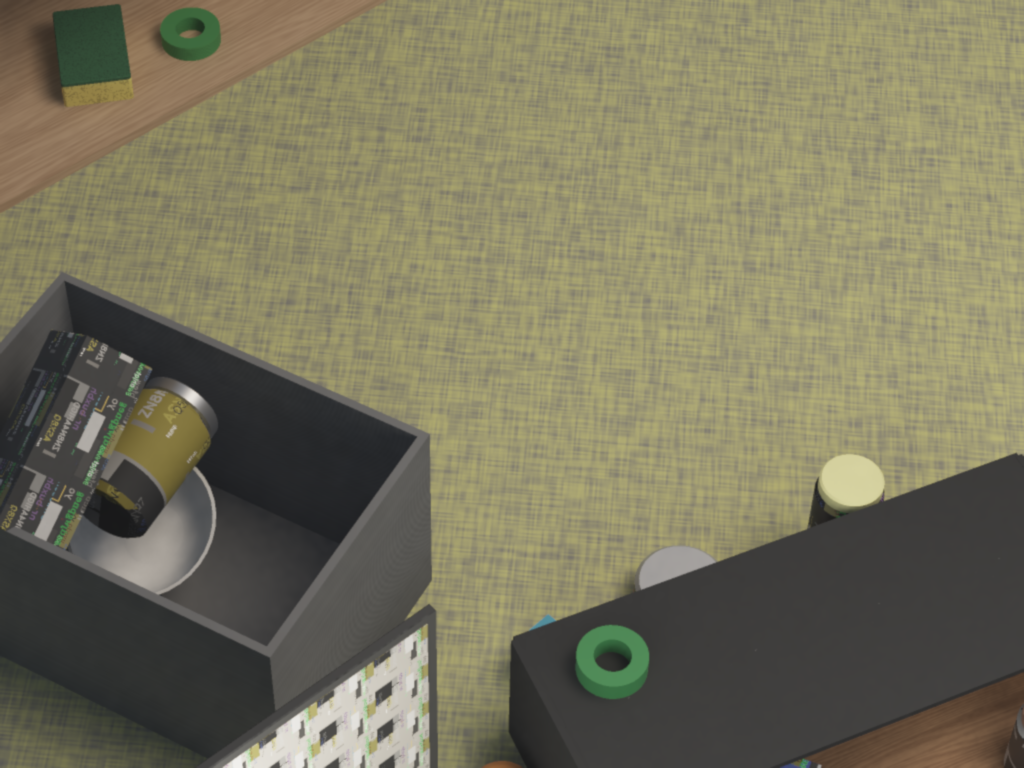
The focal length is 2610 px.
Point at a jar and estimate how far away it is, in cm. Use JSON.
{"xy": [151, 457], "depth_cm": 225.8}
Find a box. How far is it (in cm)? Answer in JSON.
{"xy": [64, 433], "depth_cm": 218.4}
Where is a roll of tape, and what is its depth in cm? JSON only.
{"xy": [607, 679], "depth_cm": 215.0}
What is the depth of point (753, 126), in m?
2.79
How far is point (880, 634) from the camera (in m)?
2.21
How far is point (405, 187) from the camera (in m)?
2.72
